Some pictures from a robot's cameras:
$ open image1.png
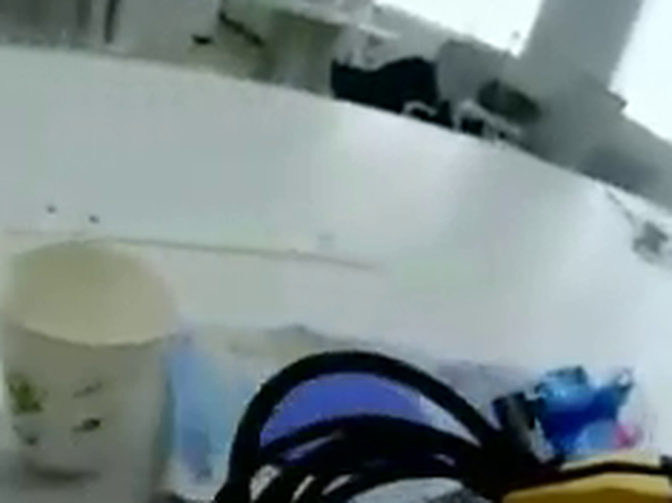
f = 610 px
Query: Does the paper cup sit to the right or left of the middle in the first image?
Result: Left
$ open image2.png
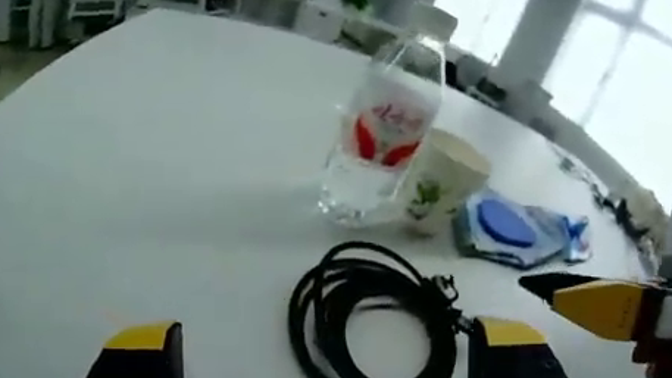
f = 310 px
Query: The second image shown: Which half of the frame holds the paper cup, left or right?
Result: Right
